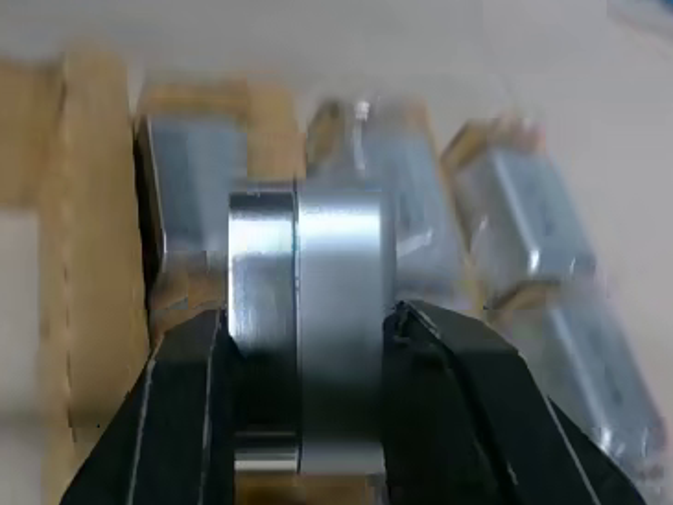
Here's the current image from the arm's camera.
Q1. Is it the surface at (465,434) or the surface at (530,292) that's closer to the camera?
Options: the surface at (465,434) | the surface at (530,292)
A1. the surface at (465,434)

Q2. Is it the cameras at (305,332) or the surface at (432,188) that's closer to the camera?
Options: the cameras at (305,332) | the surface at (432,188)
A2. the cameras at (305,332)

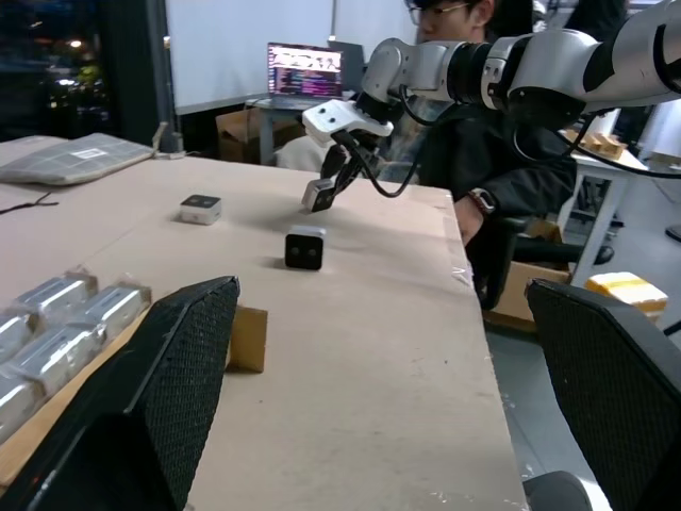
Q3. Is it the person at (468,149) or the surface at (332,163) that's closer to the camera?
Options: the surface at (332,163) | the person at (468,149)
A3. the surface at (332,163)

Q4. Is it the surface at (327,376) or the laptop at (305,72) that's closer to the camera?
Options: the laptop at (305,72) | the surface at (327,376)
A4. the surface at (327,376)

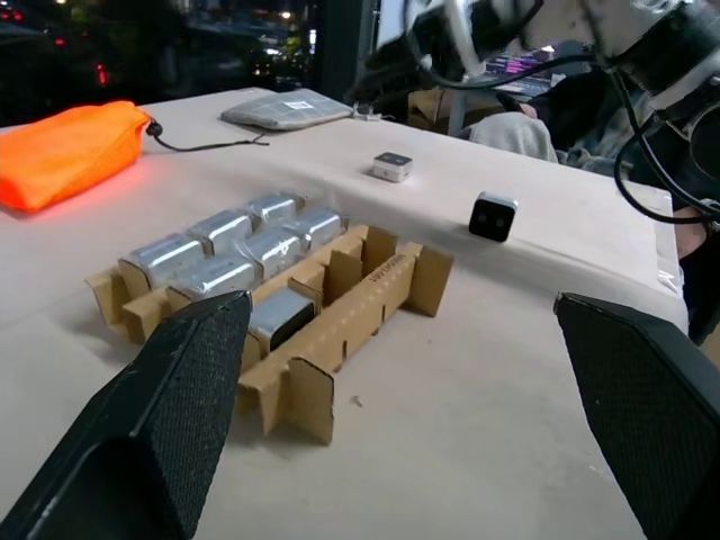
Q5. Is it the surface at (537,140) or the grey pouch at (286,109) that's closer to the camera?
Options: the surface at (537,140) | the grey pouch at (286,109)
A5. the grey pouch at (286,109)

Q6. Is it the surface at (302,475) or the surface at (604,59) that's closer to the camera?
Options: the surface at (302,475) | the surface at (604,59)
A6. the surface at (302,475)

